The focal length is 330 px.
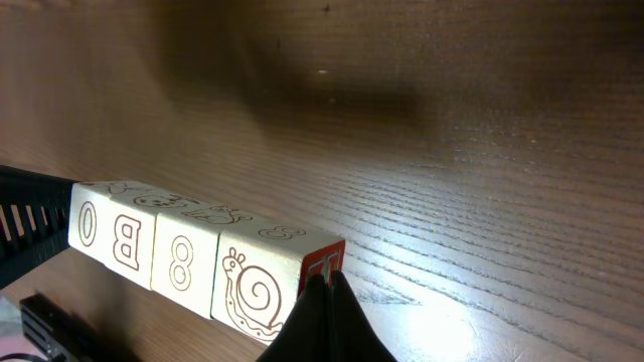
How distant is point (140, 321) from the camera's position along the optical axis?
1.131 feet

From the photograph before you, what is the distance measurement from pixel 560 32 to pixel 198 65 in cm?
22.2

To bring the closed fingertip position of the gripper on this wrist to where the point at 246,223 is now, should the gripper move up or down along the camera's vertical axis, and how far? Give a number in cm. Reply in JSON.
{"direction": "up", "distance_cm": 1.8}

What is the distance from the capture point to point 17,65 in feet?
1.28

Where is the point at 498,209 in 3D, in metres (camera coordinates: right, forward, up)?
(0.089, 0.160, -0.015)

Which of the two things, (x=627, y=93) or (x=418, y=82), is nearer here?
(x=627, y=93)

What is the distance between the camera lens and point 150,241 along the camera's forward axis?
0.409ft

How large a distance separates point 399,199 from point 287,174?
3.04 inches

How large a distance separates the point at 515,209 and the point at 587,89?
0.06 m

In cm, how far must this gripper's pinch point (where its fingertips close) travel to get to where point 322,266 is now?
1.3

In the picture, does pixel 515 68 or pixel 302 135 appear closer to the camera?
pixel 515 68

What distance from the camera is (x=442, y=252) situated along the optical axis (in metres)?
0.18

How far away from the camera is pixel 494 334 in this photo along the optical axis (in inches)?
6.71

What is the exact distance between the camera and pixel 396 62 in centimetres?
17.4

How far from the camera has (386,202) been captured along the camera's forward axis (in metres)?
0.19

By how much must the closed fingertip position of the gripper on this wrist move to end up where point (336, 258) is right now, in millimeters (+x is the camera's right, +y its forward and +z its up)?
(6, 19, 7)

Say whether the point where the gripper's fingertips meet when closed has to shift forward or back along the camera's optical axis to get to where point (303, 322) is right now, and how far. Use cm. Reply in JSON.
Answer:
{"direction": "back", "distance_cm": 3.0}

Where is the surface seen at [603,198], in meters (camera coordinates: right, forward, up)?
(0.123, 0.140, -0.008)

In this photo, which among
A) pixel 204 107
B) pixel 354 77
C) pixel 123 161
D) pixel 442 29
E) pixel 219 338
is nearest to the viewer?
pixel 442 29

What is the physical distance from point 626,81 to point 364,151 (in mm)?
116

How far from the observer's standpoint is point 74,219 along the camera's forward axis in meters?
0.15

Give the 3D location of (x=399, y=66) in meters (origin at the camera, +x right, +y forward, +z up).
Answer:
(0.043, 0.173, 0.060)

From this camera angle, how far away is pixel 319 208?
8.32 inches

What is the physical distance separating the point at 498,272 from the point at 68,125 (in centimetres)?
42.3

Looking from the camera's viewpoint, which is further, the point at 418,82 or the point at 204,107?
the point at 204,107

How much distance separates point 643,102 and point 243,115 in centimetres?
21.0

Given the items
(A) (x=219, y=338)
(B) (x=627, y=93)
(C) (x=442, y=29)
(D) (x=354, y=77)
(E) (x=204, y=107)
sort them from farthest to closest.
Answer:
(A) (x=219, y=338), (E) (x=204, y=107), (D) (x=354, y=77), (C) (x=442, y=29), (B) (x=627, y=93)
